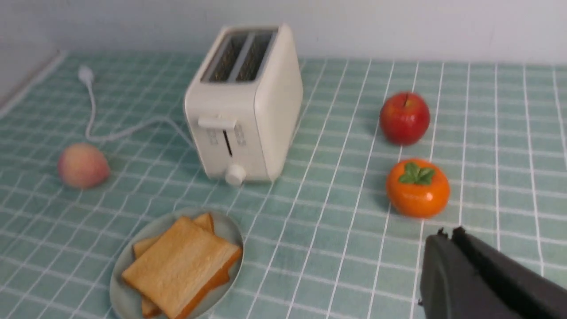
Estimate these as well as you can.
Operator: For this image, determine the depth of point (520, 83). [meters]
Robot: 0.735 meters
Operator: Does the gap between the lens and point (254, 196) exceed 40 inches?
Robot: no
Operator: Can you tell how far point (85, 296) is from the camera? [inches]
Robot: 22.3 inches
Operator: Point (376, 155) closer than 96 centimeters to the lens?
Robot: yes
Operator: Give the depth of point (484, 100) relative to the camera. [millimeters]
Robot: 720 millimeters
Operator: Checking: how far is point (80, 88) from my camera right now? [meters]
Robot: 1.002 meters
